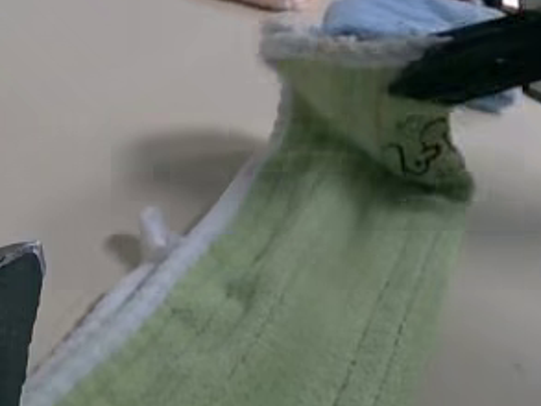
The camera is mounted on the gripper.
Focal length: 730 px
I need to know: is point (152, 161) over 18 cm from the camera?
Yes

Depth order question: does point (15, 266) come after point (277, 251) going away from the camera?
No

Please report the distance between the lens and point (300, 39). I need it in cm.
35.7 cm

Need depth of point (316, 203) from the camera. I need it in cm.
35.3 cm

